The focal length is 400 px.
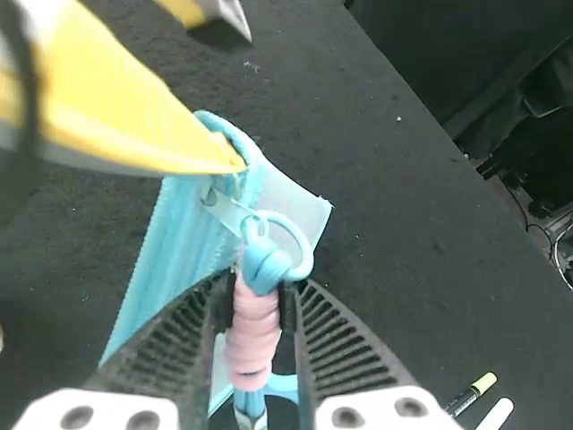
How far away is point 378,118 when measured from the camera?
0.427 metres

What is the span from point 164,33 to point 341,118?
0.187 m

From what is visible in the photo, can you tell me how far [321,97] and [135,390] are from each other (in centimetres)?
37.0

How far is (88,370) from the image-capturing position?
261mm

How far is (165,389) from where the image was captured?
0.086 meters

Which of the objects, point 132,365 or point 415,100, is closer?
point 132,365

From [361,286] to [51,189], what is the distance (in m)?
0.253

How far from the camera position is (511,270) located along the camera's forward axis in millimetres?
405

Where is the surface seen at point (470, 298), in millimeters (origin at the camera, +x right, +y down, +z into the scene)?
(165, 77, 376)

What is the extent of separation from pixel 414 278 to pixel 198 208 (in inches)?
10.34

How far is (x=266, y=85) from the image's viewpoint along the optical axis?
396 mm

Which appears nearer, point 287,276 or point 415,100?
point 287,276

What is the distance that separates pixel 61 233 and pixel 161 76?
6.39 inches

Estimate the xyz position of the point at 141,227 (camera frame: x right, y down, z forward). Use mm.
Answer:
(-114, 9, 305)

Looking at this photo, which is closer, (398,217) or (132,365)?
(132,365)

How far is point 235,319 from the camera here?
5.20 inches

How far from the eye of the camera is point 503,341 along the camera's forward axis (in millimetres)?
369

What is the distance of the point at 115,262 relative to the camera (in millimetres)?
290

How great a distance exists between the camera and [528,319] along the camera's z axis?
388 mm

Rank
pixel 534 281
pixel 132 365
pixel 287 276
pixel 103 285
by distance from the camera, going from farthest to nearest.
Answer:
pixel 534 281
pixel 103 285
pixel 287 276
pixel 132 365

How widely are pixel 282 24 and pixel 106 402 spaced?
432 mm

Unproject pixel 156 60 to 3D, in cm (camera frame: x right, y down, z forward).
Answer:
(-12.3, -14.0, 36.6)

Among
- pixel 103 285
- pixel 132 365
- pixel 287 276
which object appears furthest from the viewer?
pixel 103 285
